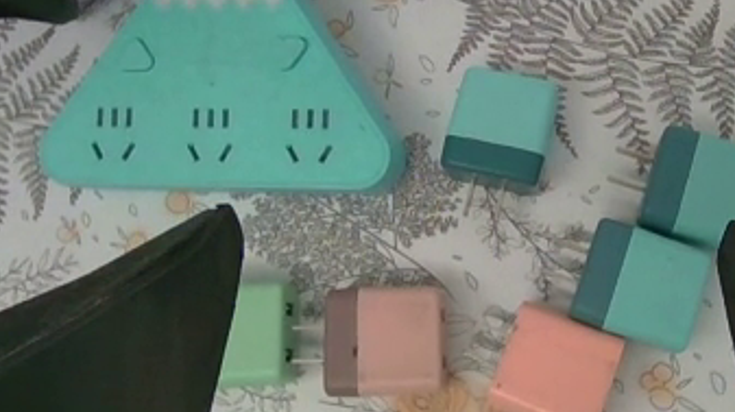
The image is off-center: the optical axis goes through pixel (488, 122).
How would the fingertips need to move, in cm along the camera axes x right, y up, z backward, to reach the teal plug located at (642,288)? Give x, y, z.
(6.0, -4.4, -17.6)
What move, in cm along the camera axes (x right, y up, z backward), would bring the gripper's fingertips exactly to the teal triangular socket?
(-10.6, 3.3, -20.3)
